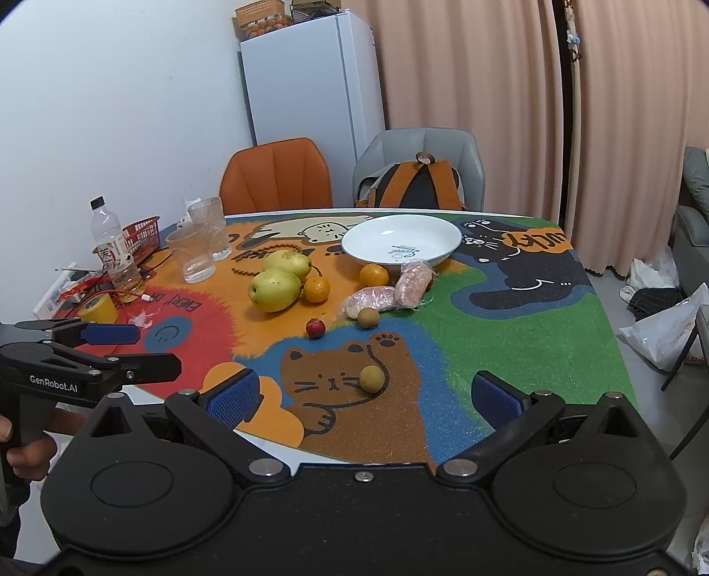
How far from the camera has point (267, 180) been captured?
1.347m

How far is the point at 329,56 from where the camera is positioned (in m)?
1.120

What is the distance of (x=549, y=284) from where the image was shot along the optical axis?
0.463 m

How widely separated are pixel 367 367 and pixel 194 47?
141.6 cm

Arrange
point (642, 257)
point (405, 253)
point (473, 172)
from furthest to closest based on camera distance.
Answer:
point (642, 257) > point (473, 172) > point (405, 253)

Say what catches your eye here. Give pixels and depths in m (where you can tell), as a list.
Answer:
- orange chair (275,177): 1.356 m
- backpack (414,180): 1.021 m
- white bowl (401,242): 0.615 m
- red basket (144,233)
- small red fruit (316,328): 0.415 m
- plastic bottle (113,255): 0.516 m

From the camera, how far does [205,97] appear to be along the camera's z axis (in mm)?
1081

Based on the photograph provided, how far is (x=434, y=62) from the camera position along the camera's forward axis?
1401mm

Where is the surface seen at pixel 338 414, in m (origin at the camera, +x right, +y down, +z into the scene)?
(-0.026, 0.123, 0.319)

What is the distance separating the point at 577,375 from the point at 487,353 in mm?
114

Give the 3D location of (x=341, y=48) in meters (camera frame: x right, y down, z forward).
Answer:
(-0.093, -1.007, 1.092)

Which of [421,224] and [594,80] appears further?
[594,80]

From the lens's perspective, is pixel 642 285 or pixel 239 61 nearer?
pixel 239 61

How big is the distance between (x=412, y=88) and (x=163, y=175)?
1306mm

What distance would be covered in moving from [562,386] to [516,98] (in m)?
1.632

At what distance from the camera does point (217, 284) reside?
583mm

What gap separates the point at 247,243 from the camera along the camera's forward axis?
0.732 m

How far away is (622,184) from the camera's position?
4.484 ft
